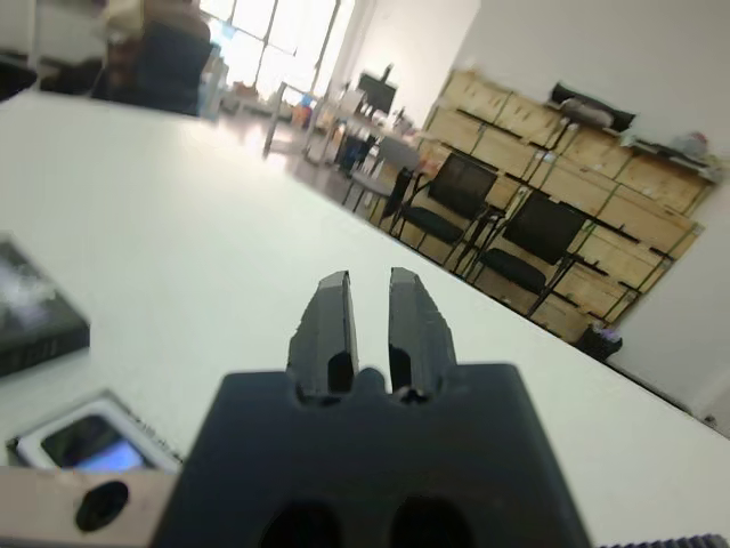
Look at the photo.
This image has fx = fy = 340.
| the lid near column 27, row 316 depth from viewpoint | 0.6 feet |
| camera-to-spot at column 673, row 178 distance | 7.9 feet |
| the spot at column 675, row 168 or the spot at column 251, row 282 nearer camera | the spot at column 251, row 282 |
